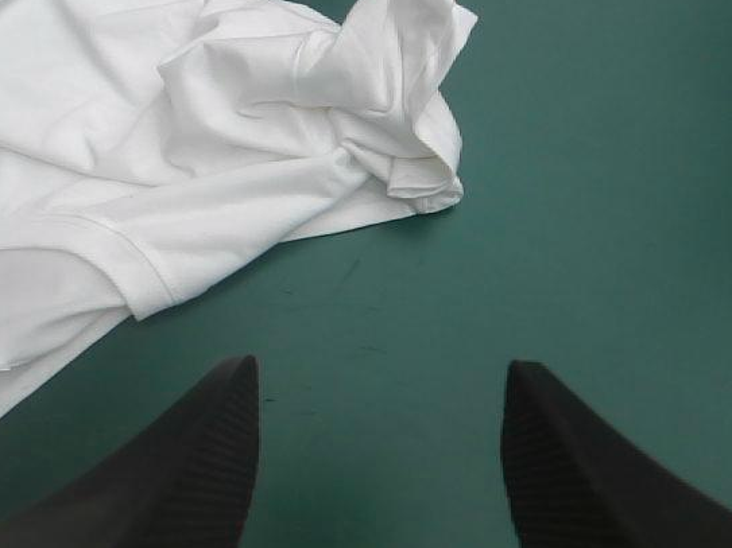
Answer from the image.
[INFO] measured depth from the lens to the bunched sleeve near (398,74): 0.330 m
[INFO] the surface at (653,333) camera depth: 0.367 m
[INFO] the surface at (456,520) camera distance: 0.330 m
